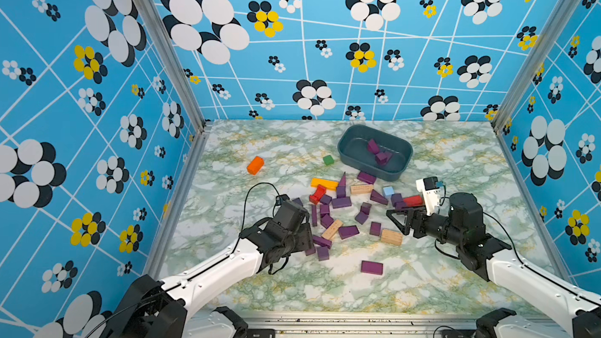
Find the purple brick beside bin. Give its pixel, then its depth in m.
(364, 177), 1.058 m
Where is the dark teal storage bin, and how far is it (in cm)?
(380, 156), 108.4 cm
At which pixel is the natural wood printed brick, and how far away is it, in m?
(356, 189), 1.025 m
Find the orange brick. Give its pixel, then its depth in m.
(255, 165), 1.085 m
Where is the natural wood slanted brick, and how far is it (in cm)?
(328, 235), 92.6 cm
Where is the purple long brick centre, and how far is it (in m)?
(345, 232), 0.937 m
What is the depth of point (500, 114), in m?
1.210
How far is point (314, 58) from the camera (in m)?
1.053
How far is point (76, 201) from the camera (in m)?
0.675
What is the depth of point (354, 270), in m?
0.870
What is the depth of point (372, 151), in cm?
112.4
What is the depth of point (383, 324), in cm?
81.0
